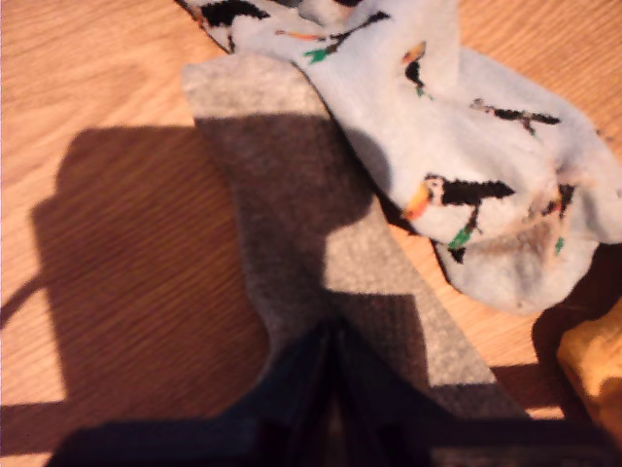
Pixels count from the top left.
Q: I want to know how far the spot at (94,179) is from the camera. Answer in mm. Number only.
A: 134
Q: the depth at the spot at (499,383) in mm? Number only.
A: 130
Q: Camera distance of the spot at (557,189) in mm? Number only.
A: 125
Q: What distance is the spot at (63,399) from the camera at in mm? Number only.
A: 124
Q: distance the spot at (499,383) and the spot at (63,399)
Answer in mm. Number only.
A: 125
Q: At what distance from the camera does the spot at (250,355) appear in mm? Number only.
A: 131
Q: need distance the spot at (282,349) to the spot at (94,179)
Answer in mm. Number only.
A: 76
